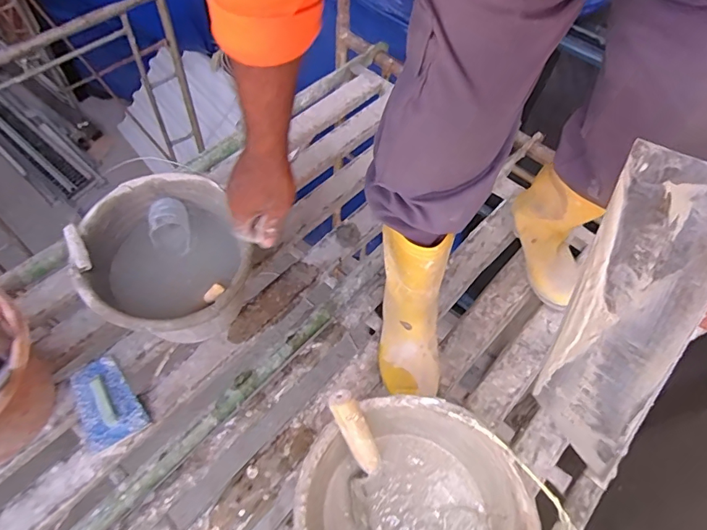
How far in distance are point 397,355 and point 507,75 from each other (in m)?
0.492

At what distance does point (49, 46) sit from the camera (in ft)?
5.658

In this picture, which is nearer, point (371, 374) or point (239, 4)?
point (239, 4)

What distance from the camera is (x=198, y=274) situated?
785 millimetres

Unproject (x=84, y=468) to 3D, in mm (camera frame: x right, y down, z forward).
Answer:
(-425, 321, 703)

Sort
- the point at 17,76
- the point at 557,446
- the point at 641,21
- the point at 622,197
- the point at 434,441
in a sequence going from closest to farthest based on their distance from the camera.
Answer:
the point at 622,197
the point at 641,21
the point at 434,441
the point at 557,446
the point at 17,76

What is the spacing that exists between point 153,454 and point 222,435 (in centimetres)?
11.0

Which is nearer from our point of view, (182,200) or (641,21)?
(641,21)

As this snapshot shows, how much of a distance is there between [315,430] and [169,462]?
23.9 centimetres

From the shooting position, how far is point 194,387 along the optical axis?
0.778 m

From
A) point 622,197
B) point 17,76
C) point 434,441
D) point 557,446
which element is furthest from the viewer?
point 17,76

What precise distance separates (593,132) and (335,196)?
0.556m

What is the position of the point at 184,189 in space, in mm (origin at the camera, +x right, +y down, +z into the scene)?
(-301, -135, 792)

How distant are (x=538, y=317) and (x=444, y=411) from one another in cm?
40.0

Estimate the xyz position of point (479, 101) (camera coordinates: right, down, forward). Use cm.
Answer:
(12.1, -15.7, 42.9)

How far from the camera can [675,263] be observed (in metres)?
0.290

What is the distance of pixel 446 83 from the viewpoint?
42.5 centimetres

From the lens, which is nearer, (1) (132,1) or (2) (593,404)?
(2) (593,404)

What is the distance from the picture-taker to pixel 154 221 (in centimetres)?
76.6

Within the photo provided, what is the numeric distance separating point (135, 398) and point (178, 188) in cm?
36.7

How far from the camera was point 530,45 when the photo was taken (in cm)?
40.2

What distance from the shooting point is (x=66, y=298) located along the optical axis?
854mm

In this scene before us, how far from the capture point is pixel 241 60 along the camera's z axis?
1.265 ft
